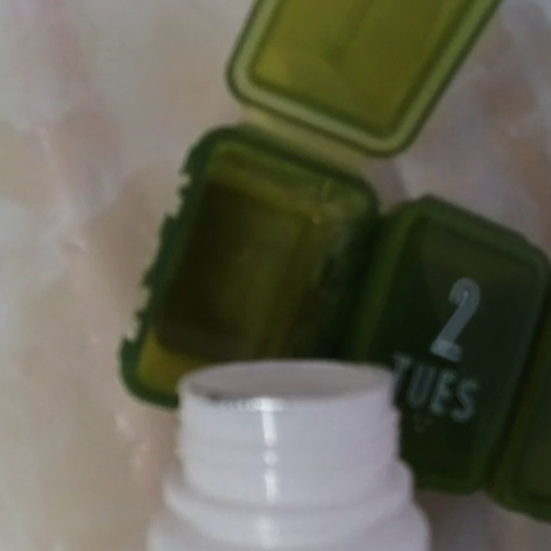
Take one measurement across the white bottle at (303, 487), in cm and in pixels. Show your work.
Actual span ≈ 2.8 cm
Edge pixels: (164, 487), (413, 487)
Span in pixels = 413 - 164 = 249 px
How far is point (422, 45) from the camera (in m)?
0.083
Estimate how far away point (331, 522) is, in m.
0.063
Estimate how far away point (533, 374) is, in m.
0.097
